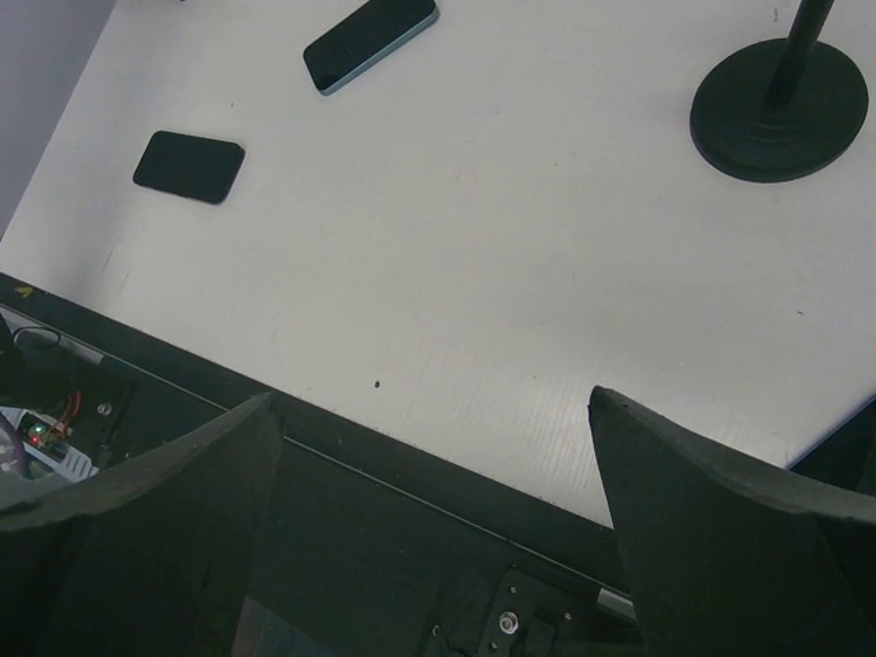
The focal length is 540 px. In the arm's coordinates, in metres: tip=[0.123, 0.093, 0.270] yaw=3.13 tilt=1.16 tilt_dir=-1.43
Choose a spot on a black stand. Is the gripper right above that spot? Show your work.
Black stand: pixel (780, 108)
Going straight down, the gripper lands at: (558, 444)
Offset right in the image ≈ 0.173 m
Offset up in the image ≈ 0.229 m
Image right, in the arm's axes = (cos(yaw), sin(yaw)) = (cos(3.13), sin(3.13)) = (-1.000, 0.012)
Image up, in the arm's axes = (-sin(yaw), cos(yaw)) = (-0.012, -1.000)
Move = offset right * image right + offset up * image up = 0.173 * (-1.000, 0.012) + 0.229 * (-0.012, -1.000) = (-0.176, -0.227) m
Target = tip + move = (0.123, 0.093) + (-0.176, -0.227) = (-0.053, -0.134) m
Length of the move = sqrt((-0.176)^2 + (-0.227)^2) = 0.287 m
Lined up (within 0.02 m)? 0.287 >= 0.02, so no
